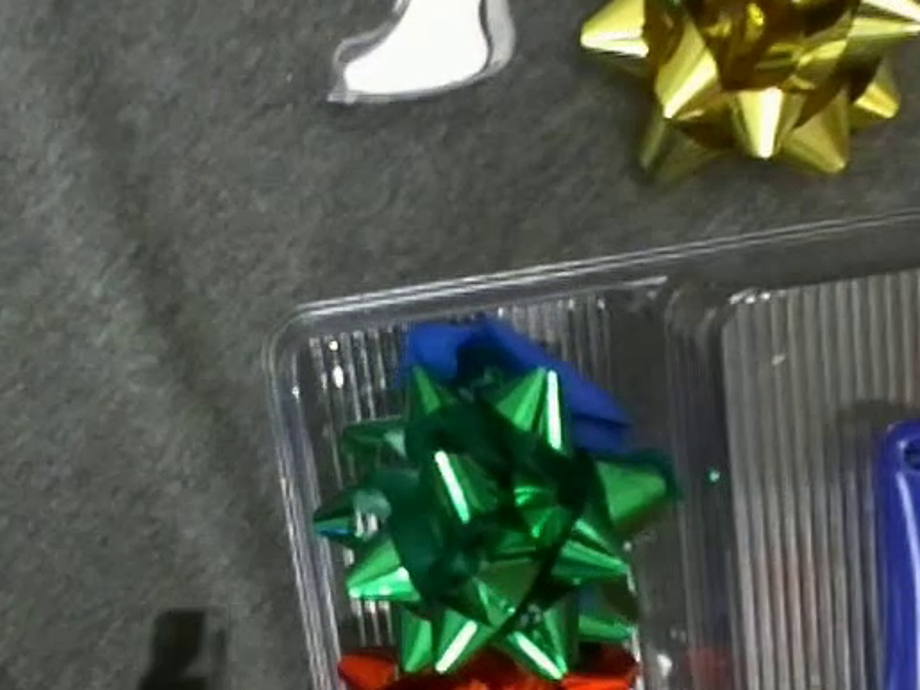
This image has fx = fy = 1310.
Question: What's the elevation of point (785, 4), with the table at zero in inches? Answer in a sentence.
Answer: Its height is 1.1 inches.

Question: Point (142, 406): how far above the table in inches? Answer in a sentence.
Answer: It's 0.0 inches up.

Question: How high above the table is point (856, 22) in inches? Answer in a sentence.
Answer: It's 1.1 inches up.

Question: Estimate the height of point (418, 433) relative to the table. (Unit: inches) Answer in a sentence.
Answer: It's 1.0 inches up.

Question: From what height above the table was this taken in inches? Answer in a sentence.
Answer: The camera is at 11.8 inches.

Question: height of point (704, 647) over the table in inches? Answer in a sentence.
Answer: Its height is 1.2 inches.

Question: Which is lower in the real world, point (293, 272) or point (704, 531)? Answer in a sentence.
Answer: It's point (293, 272).

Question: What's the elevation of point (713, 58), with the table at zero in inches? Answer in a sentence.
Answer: Its height is 0.9 inches.

